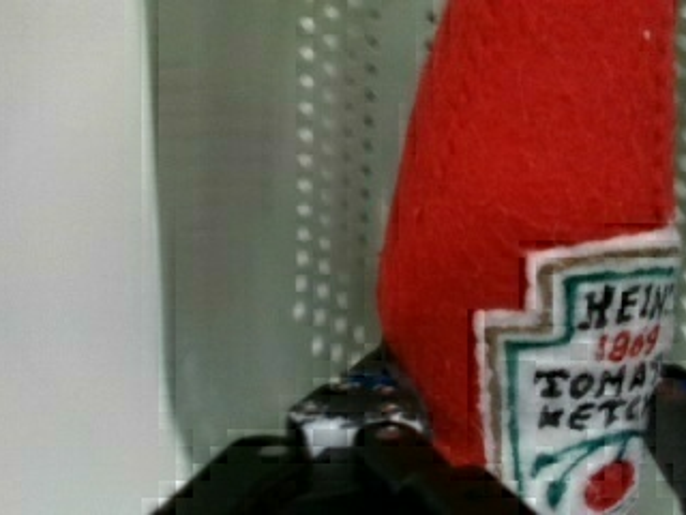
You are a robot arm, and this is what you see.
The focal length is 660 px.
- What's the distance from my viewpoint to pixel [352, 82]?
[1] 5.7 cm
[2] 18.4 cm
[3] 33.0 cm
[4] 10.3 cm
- [2] 18.4 cm
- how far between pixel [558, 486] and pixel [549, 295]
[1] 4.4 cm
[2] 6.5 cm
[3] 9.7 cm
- [1] 4.4 cm
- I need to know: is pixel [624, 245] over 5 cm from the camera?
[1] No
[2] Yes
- [2] Yes
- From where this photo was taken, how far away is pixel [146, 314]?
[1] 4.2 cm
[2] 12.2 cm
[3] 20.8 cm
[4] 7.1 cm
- [3] 20.8 cm
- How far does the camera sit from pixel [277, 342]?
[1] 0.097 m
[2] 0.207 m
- [2] 0.207 m
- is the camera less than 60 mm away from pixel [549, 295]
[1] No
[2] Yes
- [1] No
